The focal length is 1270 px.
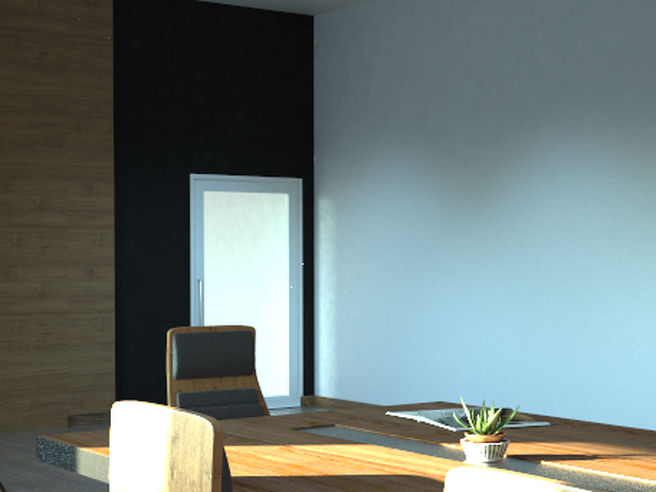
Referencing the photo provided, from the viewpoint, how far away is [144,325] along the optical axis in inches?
438

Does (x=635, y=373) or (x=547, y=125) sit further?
(x=547, y=125)

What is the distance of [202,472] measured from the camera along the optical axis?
2.15m

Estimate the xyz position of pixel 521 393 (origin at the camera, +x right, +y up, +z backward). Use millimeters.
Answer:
(1500, -1144, -9837)

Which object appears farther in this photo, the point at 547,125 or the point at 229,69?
the point at 229,69

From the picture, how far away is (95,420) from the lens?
10.8 meters

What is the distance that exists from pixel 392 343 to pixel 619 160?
299 centimetres

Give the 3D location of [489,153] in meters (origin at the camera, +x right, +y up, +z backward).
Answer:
(1.29, 0.74, -10.16)

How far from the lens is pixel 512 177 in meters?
9.94

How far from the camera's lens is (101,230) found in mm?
10800

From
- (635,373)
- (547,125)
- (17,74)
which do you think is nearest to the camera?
(635,373)

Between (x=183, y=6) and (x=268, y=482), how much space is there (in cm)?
856

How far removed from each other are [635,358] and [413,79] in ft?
10.9

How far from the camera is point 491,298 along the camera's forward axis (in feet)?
33.3

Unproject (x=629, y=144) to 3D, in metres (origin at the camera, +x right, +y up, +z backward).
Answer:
(2.12, 0.71, -8.98)

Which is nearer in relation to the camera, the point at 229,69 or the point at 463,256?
the point at 463,256

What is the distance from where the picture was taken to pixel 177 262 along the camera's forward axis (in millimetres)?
11327

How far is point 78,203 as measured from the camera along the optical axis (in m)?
10.7

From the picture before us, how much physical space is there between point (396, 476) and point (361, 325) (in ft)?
26.6

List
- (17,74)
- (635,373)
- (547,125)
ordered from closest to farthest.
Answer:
1. (635,373)
2. (547,125)
3. (17,74)

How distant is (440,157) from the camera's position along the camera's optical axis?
34.9ft

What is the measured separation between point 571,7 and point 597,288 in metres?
2.08

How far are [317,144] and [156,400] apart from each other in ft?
9.45
